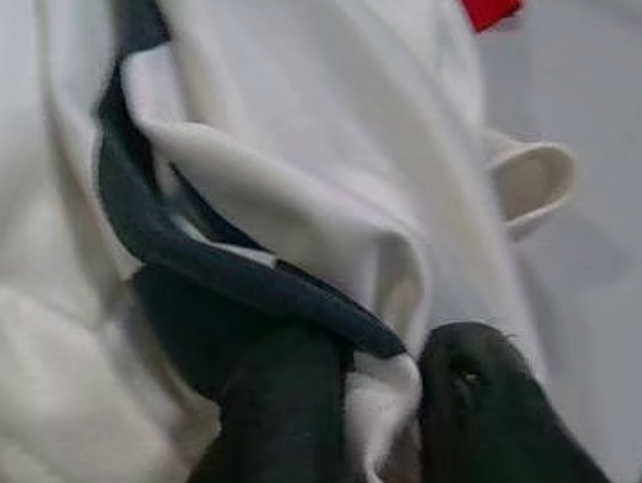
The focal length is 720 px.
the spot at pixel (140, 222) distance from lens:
10 centimeters
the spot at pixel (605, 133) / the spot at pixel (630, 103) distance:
2 centimeters
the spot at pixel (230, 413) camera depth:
7 centimeters
